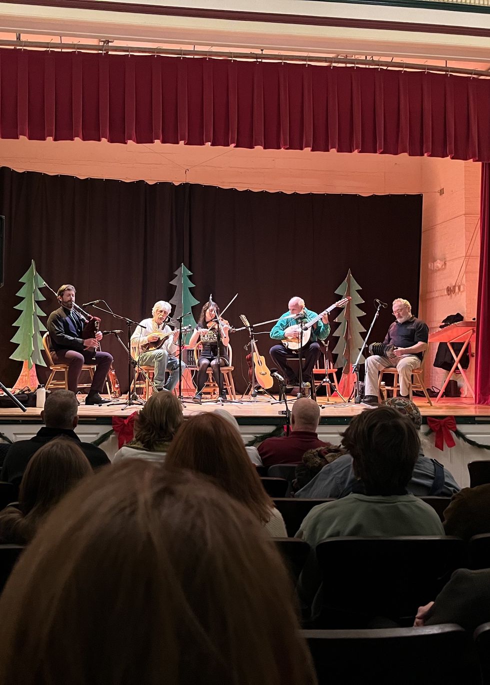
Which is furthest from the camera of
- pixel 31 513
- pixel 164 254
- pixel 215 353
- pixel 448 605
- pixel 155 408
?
pixel 164 254

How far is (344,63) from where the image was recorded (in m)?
6.34

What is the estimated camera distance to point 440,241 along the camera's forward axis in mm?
9570

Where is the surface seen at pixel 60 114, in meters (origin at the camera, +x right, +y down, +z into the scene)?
(-1.65, -2.03, 5.92)

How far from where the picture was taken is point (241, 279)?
9.88m

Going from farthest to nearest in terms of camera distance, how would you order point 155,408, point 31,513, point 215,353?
point 215,353 > point 155,408 > point 31,513

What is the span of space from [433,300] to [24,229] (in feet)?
19.5

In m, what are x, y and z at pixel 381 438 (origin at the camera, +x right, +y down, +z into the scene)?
(0.42, 0.30, 2.06)

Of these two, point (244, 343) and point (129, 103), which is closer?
point (129, 103)

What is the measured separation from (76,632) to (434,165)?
33.9 ft

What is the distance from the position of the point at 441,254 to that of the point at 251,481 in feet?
27.5

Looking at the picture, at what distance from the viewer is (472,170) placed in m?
8.76

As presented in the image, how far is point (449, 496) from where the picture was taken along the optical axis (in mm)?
2684

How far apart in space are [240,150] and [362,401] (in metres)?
4.75

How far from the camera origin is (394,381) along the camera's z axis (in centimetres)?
710

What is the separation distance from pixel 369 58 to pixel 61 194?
4663 millimetres

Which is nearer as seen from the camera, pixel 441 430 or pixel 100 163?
pixel 441 430

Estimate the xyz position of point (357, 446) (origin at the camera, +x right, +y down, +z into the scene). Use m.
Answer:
(0.36, 0.33, 2.11)

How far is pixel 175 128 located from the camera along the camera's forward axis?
610cm

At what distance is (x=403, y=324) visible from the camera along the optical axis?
281 inches

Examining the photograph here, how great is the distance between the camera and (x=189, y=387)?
30.2 ft

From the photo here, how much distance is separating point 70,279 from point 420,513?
811 centimetres

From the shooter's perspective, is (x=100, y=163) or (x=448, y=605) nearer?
(x=448, y=605)
